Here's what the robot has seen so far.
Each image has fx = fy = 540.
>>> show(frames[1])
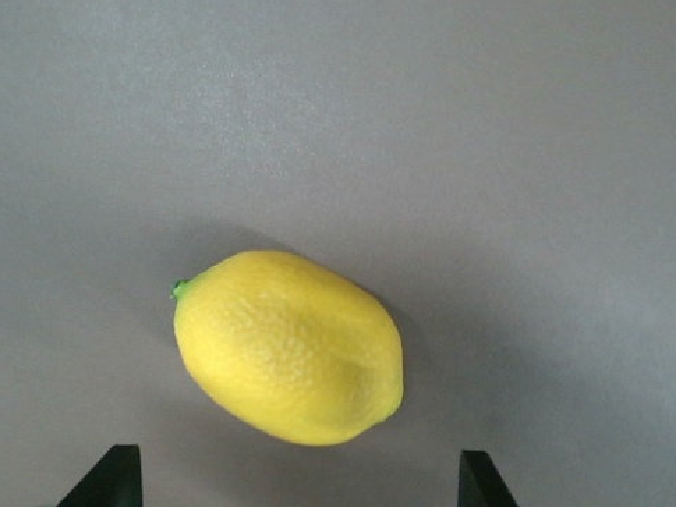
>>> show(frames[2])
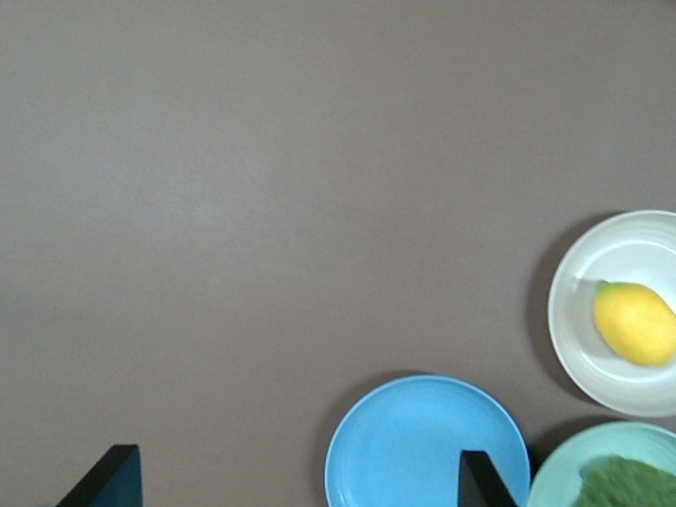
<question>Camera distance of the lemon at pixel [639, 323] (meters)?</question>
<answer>It's 0.494 metres away.</answer>
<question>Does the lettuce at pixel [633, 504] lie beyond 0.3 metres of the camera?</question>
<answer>Yes.</answer>
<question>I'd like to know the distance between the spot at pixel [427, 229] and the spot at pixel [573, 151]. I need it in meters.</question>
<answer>About 0.167 metres.</answer>
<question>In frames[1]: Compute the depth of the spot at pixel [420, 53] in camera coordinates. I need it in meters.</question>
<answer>About 0.222 metres.</answer>
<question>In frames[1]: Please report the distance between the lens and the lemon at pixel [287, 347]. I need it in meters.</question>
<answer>0.177 metres from the camera.</answer>
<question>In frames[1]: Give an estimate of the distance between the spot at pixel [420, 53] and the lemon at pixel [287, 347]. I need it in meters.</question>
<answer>Close to 0.131 metres.</answer>
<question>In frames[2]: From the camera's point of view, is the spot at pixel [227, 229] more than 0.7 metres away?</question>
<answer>No.</answer>
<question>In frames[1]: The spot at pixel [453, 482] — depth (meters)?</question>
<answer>The camera is 0.236 metres from the spot at pixel [453, 482].</answer>
